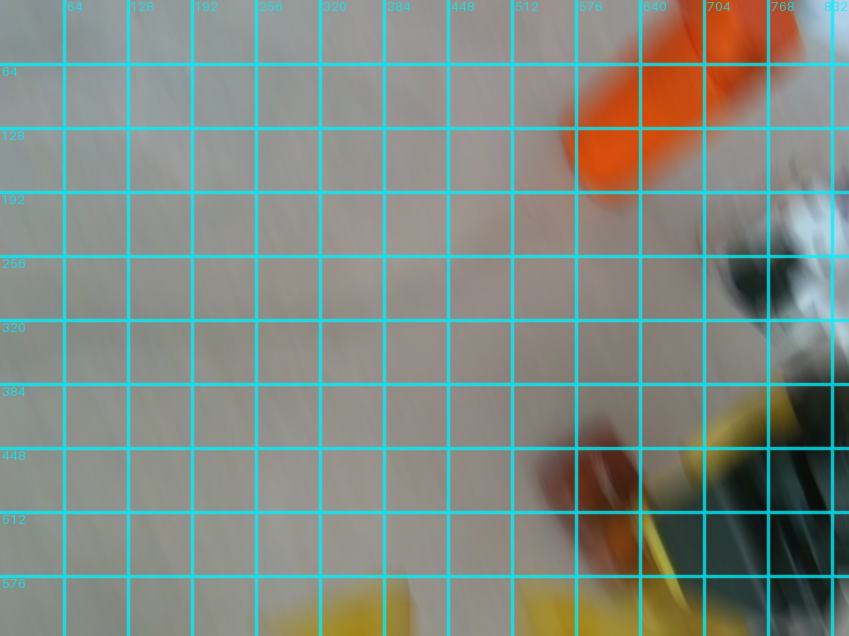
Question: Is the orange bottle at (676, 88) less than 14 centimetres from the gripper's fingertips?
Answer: No

